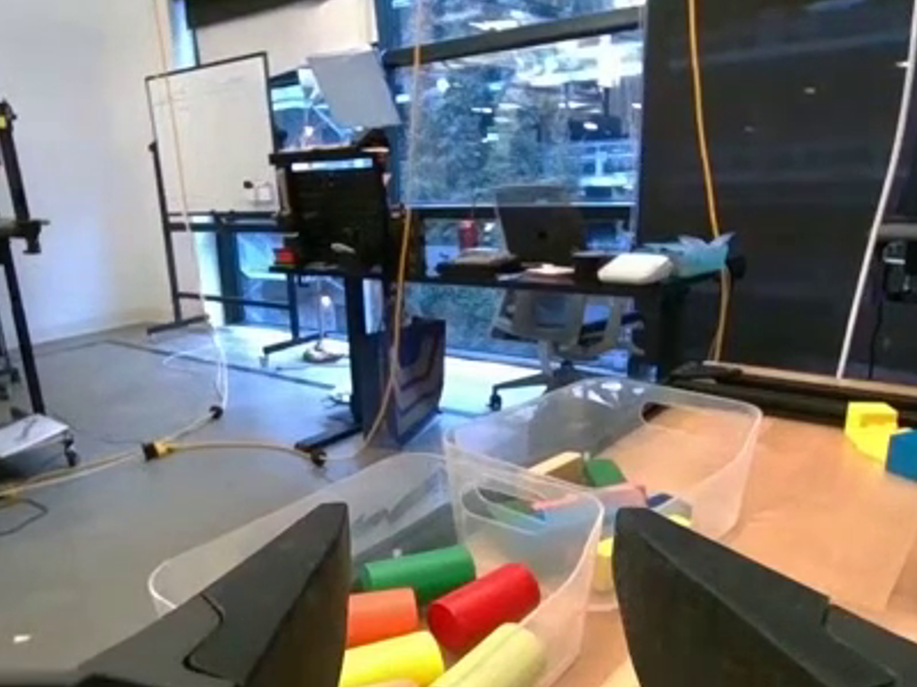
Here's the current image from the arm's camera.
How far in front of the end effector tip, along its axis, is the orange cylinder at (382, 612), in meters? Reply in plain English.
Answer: Around 0.225 meters to go.
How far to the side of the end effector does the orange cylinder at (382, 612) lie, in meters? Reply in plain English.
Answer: Around 0.018 meters to the left.
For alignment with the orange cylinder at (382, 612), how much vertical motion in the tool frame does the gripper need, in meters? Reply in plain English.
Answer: Move 0.168 meters down.
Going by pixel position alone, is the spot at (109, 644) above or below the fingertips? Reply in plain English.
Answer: In the image, the spot at (109, 644) is below the fingertips.
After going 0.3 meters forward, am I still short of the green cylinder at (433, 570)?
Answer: No
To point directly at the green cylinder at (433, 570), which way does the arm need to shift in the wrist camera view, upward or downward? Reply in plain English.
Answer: Down.
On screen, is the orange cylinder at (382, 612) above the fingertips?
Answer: No.
